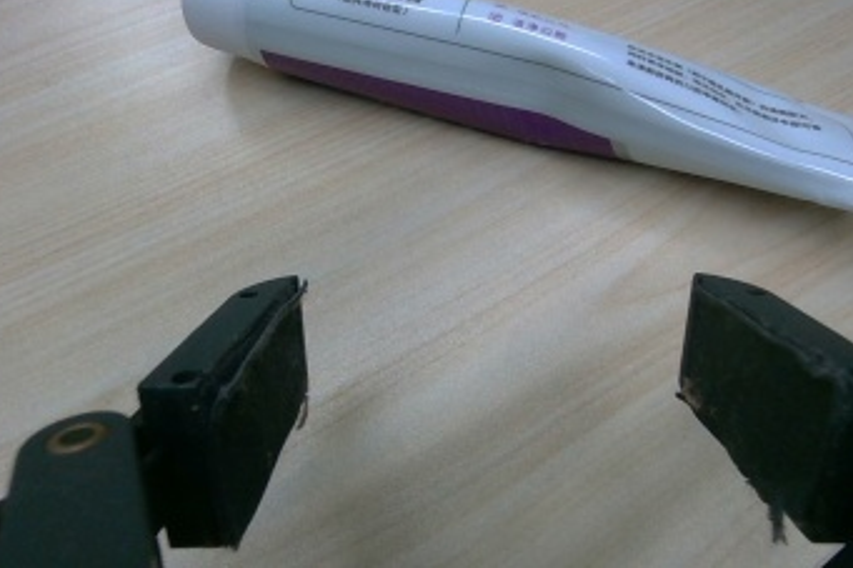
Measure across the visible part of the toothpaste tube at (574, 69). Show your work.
True span ≈ 3.1 cm
Edges: (554, 146), (586, 28)
Apparent span = √((586 - 554)² + (146 - 28)²) = 122 px
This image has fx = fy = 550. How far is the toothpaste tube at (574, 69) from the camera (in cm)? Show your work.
Distance = focal length × true span / apparent span = 550 × 3.1 / 122 = 14.0 cm
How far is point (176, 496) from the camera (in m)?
0.06
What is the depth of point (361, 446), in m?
0.12
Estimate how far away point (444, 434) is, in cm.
11.9
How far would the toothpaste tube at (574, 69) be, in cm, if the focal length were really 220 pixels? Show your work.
Distance = focal length × true span / apparent span = 220 × 3.1 / 122 = 5.6 cm
